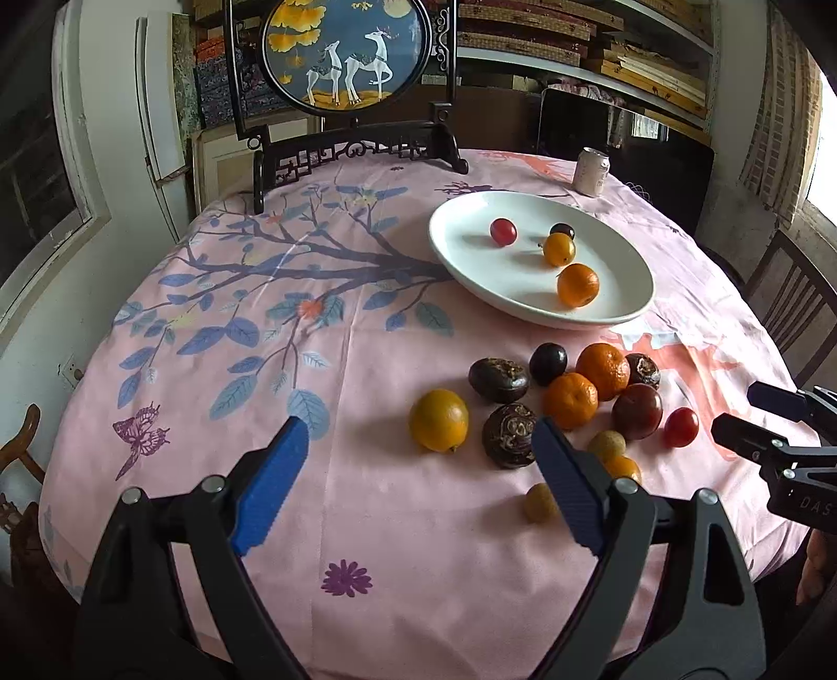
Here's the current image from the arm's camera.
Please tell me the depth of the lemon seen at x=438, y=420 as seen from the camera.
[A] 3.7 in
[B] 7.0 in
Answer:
B
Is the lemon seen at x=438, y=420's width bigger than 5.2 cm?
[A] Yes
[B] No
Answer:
B
